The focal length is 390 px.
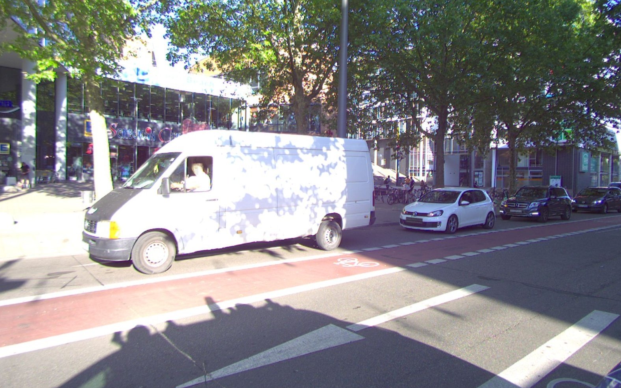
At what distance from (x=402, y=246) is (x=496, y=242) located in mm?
2723

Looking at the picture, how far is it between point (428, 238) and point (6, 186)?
2492cm

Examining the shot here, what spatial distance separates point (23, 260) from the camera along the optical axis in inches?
279

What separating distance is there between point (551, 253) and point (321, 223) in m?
5.15

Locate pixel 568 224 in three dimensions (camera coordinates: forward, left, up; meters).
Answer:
(15.45, -10.06, -1.12)

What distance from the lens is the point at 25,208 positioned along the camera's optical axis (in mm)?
16000

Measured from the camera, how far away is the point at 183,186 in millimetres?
6927

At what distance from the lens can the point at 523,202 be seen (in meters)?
17.4

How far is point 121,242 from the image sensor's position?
608 cm

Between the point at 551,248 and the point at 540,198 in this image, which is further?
the point at 540,198

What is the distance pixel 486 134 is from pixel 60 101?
125 ft

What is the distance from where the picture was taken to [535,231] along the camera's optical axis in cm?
1263

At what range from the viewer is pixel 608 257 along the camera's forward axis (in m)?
8.42

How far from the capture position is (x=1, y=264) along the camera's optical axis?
6.82 meters

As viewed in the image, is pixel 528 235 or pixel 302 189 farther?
pixel 528 235

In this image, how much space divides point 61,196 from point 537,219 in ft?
80.8

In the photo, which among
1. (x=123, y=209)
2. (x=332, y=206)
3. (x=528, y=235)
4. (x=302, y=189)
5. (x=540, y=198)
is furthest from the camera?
(x=540, y=198)

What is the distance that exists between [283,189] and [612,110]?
28.1 m

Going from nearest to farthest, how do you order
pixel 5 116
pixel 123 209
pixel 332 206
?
pixel 123 209
pixel 332 206
pixel 5 116

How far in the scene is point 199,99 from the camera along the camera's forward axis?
46.9 meters

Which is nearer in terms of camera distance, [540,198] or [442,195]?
[442,195]

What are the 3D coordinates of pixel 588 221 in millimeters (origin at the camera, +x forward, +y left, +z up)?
(16995, -11923, -1123)

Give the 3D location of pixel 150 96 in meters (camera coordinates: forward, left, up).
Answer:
(39.23, 16.34, 9.57)
